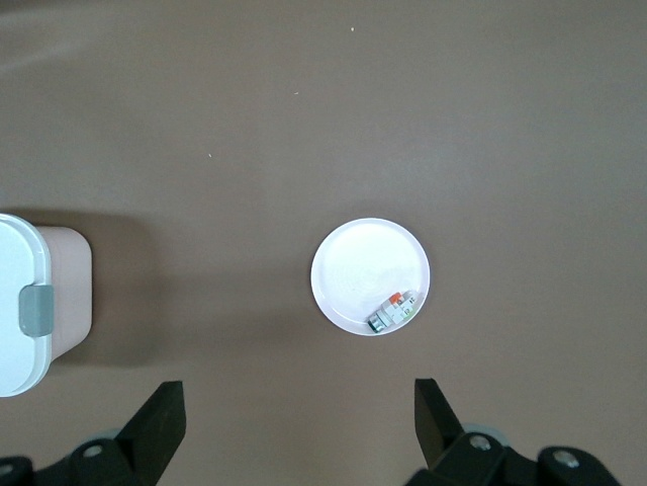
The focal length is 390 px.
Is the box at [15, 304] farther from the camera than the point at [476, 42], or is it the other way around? My answer is the point at [476, 42].
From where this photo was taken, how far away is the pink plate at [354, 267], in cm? Close to 61.7cm.
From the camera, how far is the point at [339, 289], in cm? 62.1cm, roughly.
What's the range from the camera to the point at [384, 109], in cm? Close to 60.3cm.
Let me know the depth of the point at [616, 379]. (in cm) It's 62.1cm away.
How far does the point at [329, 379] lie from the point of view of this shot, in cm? The point at [329, 379] sits about 64.0cm away.
